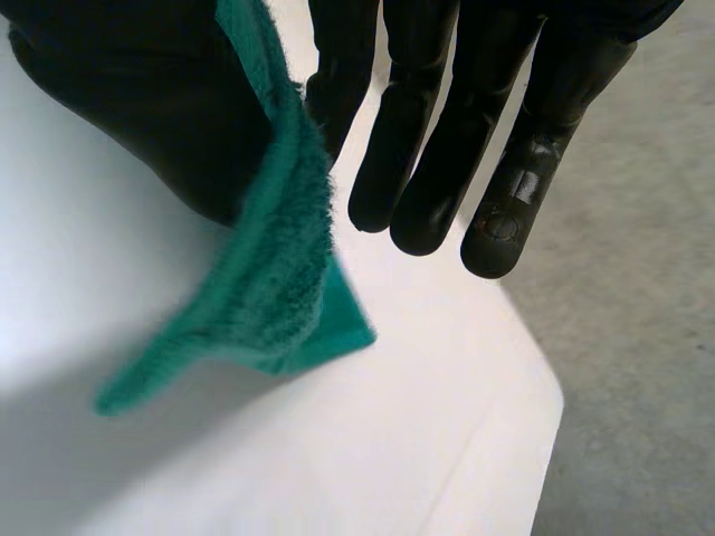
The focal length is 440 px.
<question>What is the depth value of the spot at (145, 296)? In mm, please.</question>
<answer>About 352 millimetres</answer>
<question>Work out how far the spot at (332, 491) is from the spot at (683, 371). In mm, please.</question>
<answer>About 597 millimetres</answer>
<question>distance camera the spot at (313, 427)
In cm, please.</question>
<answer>About 37 centimetres</answer>
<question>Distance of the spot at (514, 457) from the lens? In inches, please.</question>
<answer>About 21 inches</answer>
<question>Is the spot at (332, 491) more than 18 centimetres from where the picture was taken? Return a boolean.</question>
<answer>True</answer>
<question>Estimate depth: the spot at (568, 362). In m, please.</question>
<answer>About 0.74 metres</answer>
